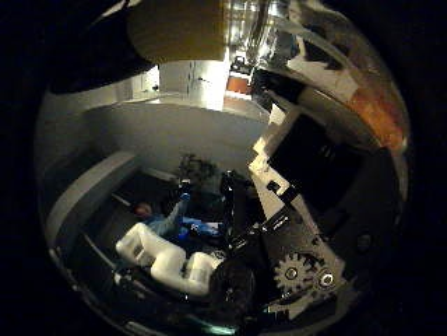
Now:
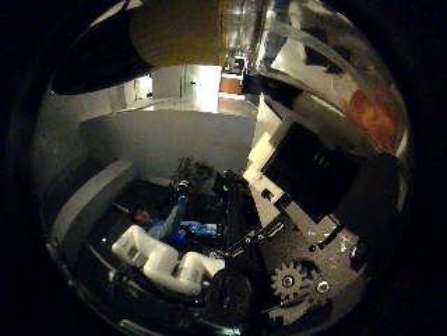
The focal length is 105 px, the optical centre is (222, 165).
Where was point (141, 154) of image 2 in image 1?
[144, 147]
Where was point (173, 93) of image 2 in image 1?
[181, 87]
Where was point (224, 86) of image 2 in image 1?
[231, 84]
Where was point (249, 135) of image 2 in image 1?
[254, 135]
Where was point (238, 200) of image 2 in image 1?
[241, 200]
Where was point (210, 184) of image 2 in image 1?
[212, 182]
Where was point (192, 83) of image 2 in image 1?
[199, 79]
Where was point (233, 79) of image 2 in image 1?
[242, 78]
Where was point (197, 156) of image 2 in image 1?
[200, 152]
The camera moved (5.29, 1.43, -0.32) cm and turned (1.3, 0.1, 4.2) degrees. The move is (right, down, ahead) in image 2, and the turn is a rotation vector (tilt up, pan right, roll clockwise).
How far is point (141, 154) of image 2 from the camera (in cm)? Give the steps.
Match in image 1: (144, 147)
Lens distortion: too large to triangulate
Depth ≈ 212.8 cm
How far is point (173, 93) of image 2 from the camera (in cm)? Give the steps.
Match in image 1: (181, 87)
Lens distortion: too large to triangulate
Depth ≈ 284.5 cm
